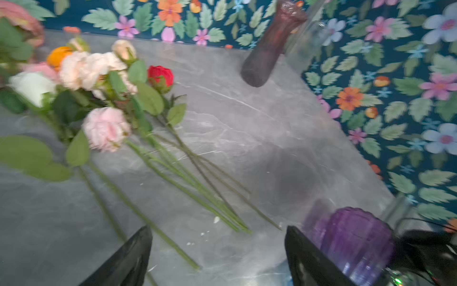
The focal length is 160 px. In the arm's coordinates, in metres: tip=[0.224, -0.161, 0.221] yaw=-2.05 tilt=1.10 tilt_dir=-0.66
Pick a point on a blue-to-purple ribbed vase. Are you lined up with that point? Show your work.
Blue-to-purple ribbed vase: at (356, 242)
Spot straight below the gripper: (174, 254)
Error right in the picture ≈ 0.327 m
Error up in the picture ≈ 0.015 m
Picture right, in the arm's axes = (cos(yaw), sin(yaw)) = (cos(-2.05), sin(-2.05)) = (-0.461, -0.887)
Picture up, in the arm's axes = (-sin(yaw), cos(yaw)) = (0.887, -0.461)
Move = error right × picture right + error up × picture up = 0.327 × (-0.461, -0.887) + 0.015 × (0.887, -0.461) = (-0.137, -0.297) m
Target = tip + move = (0.224, -0.161) + (-0.137, -0.297) = (0.087, -0.458) m
Length of the move = √((-0.137)² + (-0.297)²) = 0.327 m
Lined up (within 0.02 m)? 0.327 ≥ 0.02, so no
